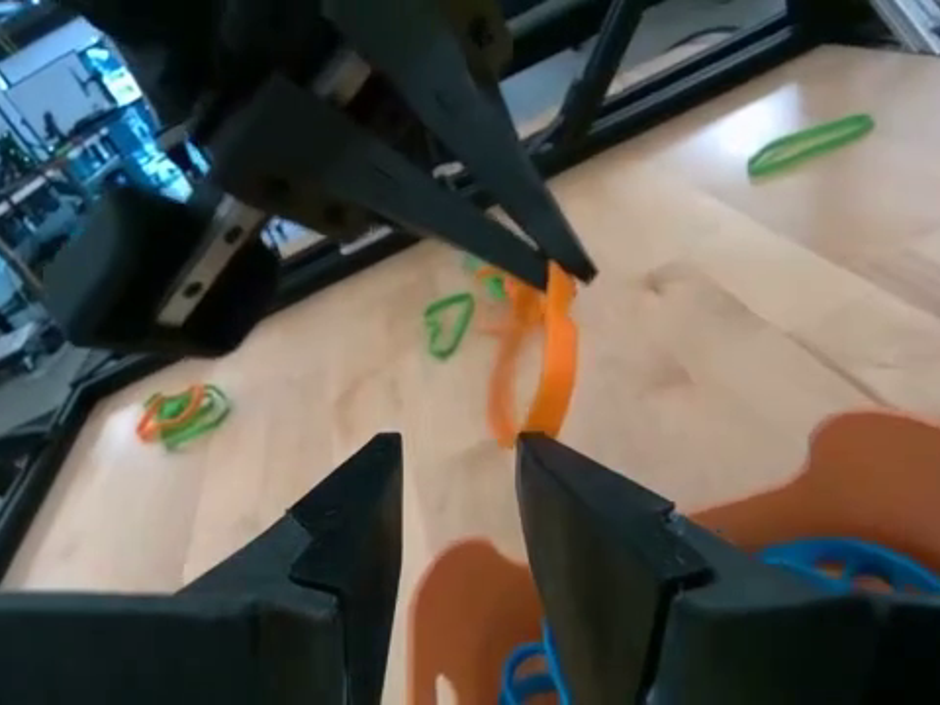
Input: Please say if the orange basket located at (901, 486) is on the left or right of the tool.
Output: Right.
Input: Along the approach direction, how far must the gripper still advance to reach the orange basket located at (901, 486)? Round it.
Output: 6 cm.
